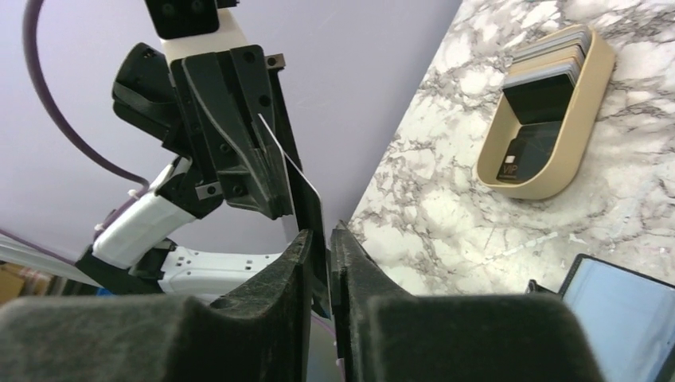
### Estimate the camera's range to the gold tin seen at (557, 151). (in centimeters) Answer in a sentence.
Along the camera's viewing axis, the gold tin seen at (557, 151) is 31.9 cm out.

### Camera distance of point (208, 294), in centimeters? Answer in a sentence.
From the viewpoint of this photo, point (208, 294) is 51.1 cm away.

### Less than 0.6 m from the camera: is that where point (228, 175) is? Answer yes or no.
Yes

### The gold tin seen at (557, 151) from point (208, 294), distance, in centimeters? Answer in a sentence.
The segment joining the gold tin seen at (557, 151) and point (208, 294) has a length of 48.2 cm.

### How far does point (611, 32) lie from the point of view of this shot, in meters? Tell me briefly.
Point (611, 32) appears at a camera distance of 0.370 m.

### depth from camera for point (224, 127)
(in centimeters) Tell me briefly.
Point (224, 127) has a depth from the camera of 20.8 cm.

